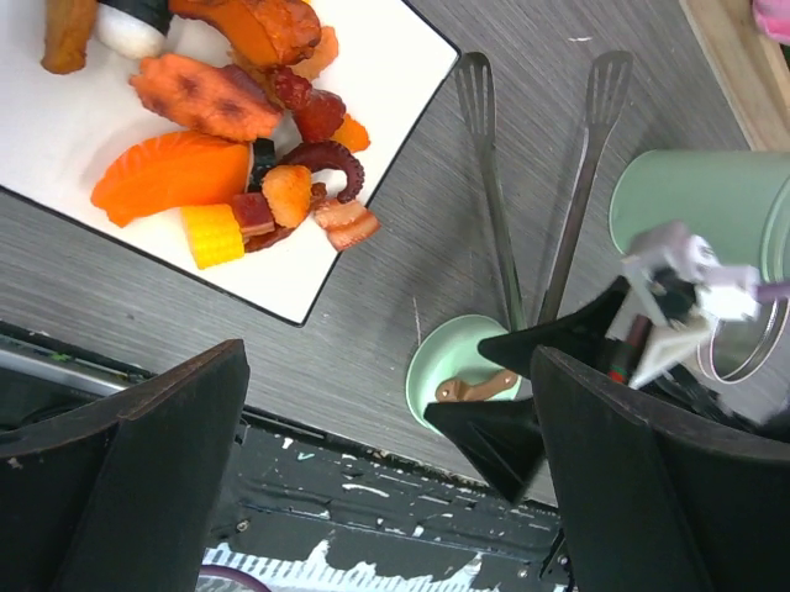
(1) from the fingertips to the food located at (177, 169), what's the x, y, z offset in centimeters? axes are x right, y down, z forward.
Solution: (-11.3, -8.5, 10.4)
